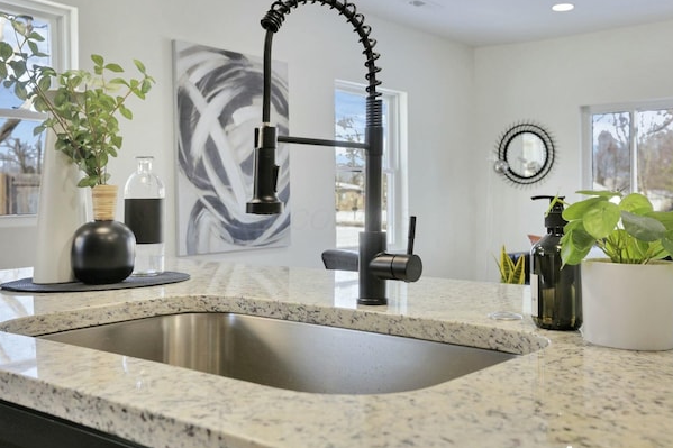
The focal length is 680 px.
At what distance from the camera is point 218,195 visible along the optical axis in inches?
159

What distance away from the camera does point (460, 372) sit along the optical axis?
1029mm

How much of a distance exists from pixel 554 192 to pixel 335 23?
253cm

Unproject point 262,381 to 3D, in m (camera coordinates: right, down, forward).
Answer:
(-0.14, 0.30, 1.28)

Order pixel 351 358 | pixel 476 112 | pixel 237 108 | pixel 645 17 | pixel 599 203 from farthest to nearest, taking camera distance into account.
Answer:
1. pixel 476 112
2. pixel 645 17
3. pixel 237 108
4. pixel 351 358
5. pixel 599 203

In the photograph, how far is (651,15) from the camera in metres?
5.27

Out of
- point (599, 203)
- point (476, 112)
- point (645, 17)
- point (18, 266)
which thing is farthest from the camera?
point (476, 112)

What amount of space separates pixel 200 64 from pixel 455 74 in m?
3.02

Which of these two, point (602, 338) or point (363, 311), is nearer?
point (602, 338)

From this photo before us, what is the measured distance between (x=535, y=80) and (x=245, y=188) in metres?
3.27

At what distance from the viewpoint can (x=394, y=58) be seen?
547 cm

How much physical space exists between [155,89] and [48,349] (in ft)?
10.0

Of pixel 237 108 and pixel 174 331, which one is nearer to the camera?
pixel 174 331

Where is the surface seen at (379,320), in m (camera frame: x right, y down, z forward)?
(0.07, 0.16, 1.13)

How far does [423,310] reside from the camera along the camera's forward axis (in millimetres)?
1144

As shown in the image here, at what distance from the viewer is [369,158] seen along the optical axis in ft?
4.13

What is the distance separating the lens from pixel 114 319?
4.07 feet

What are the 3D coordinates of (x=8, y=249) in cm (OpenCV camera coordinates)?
(-151, 12, 316)

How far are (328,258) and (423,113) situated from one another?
2.52 m

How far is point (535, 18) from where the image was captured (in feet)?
17.6

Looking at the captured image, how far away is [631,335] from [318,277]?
85 cm

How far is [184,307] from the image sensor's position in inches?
52.3
